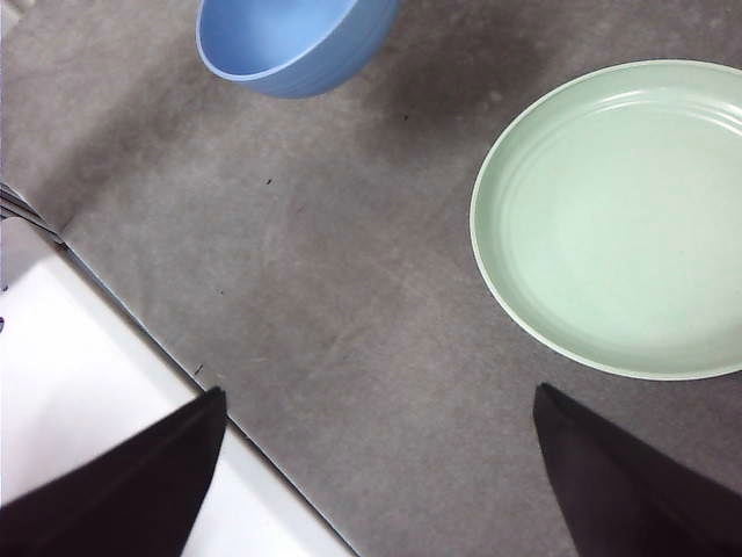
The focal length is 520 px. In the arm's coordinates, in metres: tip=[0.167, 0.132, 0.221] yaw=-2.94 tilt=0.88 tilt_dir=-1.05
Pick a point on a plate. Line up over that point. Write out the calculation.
Plate: at (626, 215)
Spot straight below the gripper: (506, 479)
Offset right in the image ≈ 0.088 m
Offset up in the image ≈ 0.148 m
Image right, in the arm's axes = (cos(yaw), sin(yaw)) = (cos(-2.94), sin(-2.94)) = (-0.980, -0.200)
Image up, in the arm's axes = (-sin(yaw), cos(yaw)) = (0.200, -0.980)
Move = offset right × image right + offset up × image up = 0.088 × (-0.980, -0.200) + 0.148 × (0.200, -0.980) = (-0.057, -0.163) m
New position = tip + move = (0.167, 0.132) + (-0.057, -0.163) = (0.110, -0.031) m
Distance to move = √((-0.057)² + (-0.163)²) = 0.173 m
Already lined up (within 0.02 m)? 0.173 ≥ 0.02, so no
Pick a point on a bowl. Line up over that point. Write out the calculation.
Bowl: at (290, 41)
Spot straight below the gripper: (506, 479)
Offset right in the image ≈ -0.107 m
Offset up in the image ≈ 0.276 m
Image right, in the arm's axes = (cos(yaw), sin(yaw)) = (cos(-2.94), sin(-2.94)) = (-0.980, -0.200)
Image up, in the arm's axes = (-sin(yaw), cos(yaw)) = (0.200, -0.980)
Move = offset right × image right + offset up × image up = -0.107 × (-0.980, -0.200) + 0.276 × (0.200, -0.980) = (0.160, -0.249) m
New position = tip + move = (0.167, 0.132) + (0.160, -0.249) = (0.327, -0.117) m
Distance to move = √(0.160² + (-0.249)²) = 0.296 m
Already lined up (within 0.02 m)? 0.296 ≥ 0.02, so no
